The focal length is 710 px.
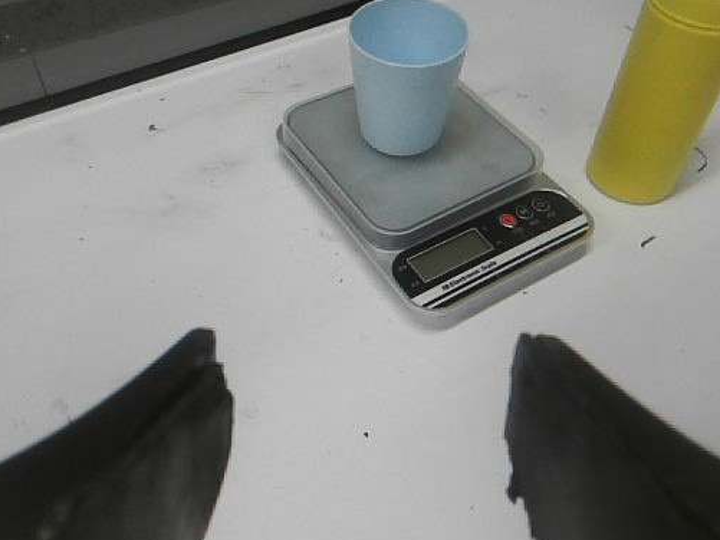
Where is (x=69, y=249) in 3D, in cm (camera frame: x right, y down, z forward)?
(-18.6, -1.4, 46.3)

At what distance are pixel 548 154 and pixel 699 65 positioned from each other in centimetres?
14.0

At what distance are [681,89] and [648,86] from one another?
0.063 ft

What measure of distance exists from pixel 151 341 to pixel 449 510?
0.19 meters

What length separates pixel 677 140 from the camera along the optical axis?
458 mm

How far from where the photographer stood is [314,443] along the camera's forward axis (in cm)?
38.4

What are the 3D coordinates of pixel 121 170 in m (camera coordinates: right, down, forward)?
(-0.170, -0.072, 0.509)

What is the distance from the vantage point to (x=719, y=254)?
1.561 ft

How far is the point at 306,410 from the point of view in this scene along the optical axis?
1.297 feet

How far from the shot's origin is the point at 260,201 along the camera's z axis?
0.49 m

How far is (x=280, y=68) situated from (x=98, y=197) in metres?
0.19

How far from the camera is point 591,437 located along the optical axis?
0.280ft

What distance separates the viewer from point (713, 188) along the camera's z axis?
51.6cm

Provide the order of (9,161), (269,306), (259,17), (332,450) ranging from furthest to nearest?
(259,17) > (9,161) > (269,306) > (332,450)

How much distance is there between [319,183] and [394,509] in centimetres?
21.3

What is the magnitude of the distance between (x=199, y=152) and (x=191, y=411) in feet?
1.48

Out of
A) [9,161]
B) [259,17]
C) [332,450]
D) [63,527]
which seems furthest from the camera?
[259,17]

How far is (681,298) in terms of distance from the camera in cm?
45.1

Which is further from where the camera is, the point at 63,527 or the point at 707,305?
the point at 707,305

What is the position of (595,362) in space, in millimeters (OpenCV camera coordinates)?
(139, 54, 420)

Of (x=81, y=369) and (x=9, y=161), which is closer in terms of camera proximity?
(x=81, y=369)

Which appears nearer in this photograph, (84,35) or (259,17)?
(84,35)

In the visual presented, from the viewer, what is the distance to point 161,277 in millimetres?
450
